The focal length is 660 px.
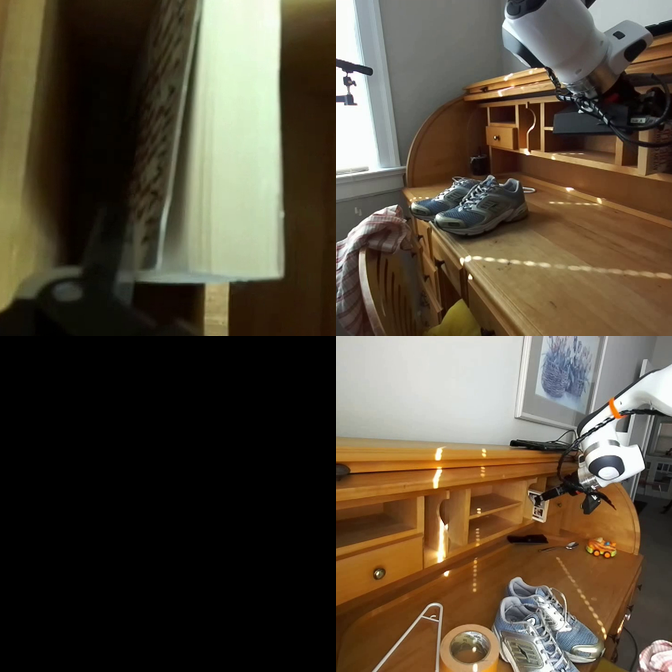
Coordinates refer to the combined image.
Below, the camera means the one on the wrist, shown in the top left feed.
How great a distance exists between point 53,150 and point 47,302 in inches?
5.11

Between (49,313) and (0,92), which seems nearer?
(49,313)

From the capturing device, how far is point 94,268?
126mm

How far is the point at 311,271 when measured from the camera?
1.068 feet

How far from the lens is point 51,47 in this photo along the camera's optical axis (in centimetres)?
22.0

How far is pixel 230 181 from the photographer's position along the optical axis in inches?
5.65

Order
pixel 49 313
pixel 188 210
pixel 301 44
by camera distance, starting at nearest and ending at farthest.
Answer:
pixel 49 313
pixel 188 210
pixel 301 44

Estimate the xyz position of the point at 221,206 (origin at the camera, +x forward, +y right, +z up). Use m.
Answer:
(0.142, 0.012, -0.008)

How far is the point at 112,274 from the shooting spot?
12.7 cm

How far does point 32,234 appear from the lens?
0.209m

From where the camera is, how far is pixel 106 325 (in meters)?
0.105

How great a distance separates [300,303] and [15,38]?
195 millimetres

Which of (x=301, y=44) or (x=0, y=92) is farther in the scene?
(x=301, y=44)

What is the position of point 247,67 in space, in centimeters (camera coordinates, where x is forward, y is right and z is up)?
(15.0, 1.8, 2.3)

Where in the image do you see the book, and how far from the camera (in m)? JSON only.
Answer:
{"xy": [237, 102], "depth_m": 0.148}

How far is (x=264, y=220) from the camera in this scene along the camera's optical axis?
0.143 meters

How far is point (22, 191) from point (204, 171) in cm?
7.1
